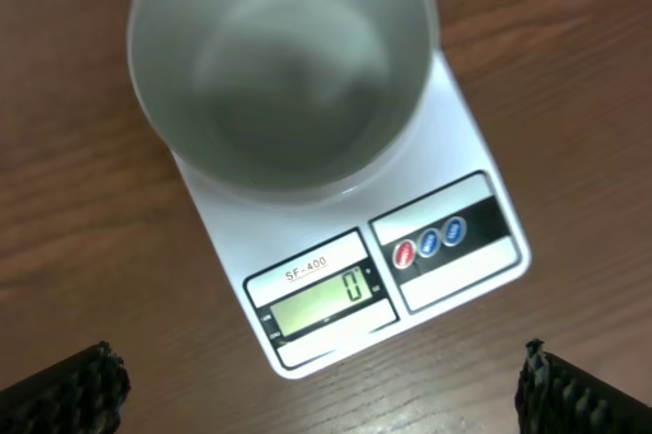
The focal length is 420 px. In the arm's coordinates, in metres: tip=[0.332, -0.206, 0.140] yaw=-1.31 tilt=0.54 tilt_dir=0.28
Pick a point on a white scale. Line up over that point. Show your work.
White scale: pixel (350, 266)
Going straight down, the gripper lands at: (324, 313)
Offset right in the picture ≈ 0.014 m
Offset up in the picture ≈ 0.025 m
Picture right, in the arm's axes = (cos(yaw), sin(yaw)) = (cos(-1.31), sin(-1.31)) = (0.258, -0.966)
Picture up, in the arm's axes = (-sin(yaw), cos(yaw)) = (0.966, 0.258)
Move = offset right × picture right + offset up × picture up = 0.014 × (0.258, -0.966) + 0.025 × (0.966, 0.258) = (0.028, -0.007) m
Goal = tip + move = (0.332, -0.206) + (0.028, -0.007) = (0.360, -0.213) m
Distance to move = √(0.028² + (-0.007)²) = 0.029 m
Lined up to begin with (within 0.02 m)? 0.029 ≥ 0.02, so no
